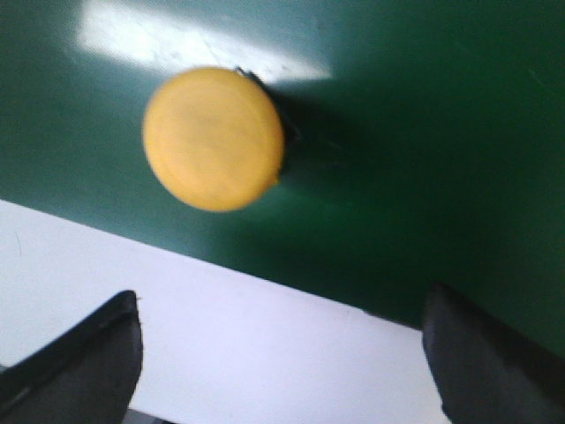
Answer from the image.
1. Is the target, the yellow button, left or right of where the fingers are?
left
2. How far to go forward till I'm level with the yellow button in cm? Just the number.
1.5
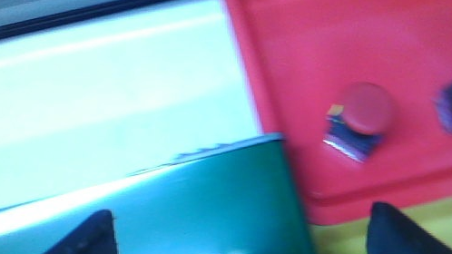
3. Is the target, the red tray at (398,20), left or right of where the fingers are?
right
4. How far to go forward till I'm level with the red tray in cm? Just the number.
32.4
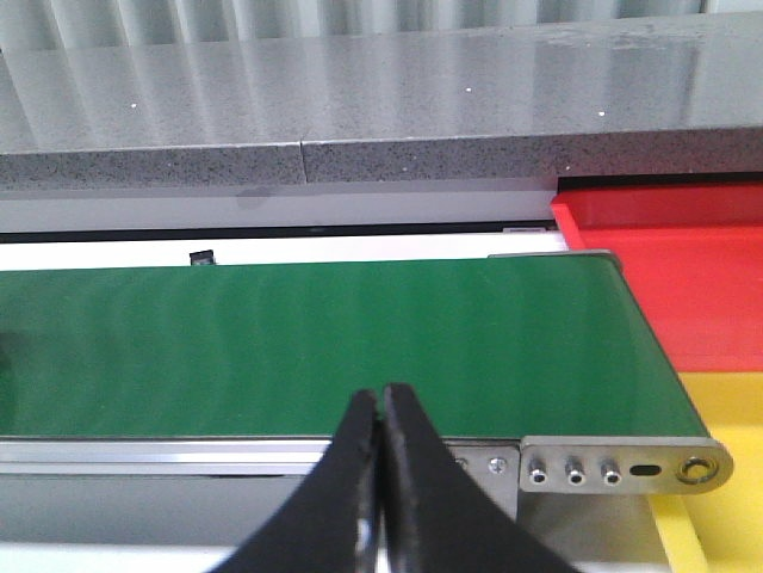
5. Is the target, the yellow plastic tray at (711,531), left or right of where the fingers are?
right
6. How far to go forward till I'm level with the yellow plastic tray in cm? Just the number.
11.3
